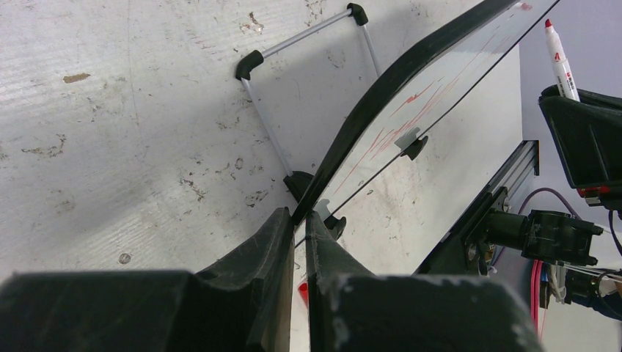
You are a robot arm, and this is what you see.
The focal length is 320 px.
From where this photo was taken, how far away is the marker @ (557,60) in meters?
0.236

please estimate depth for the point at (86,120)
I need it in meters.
0.177

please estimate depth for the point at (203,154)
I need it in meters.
0.224

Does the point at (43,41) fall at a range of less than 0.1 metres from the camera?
No.

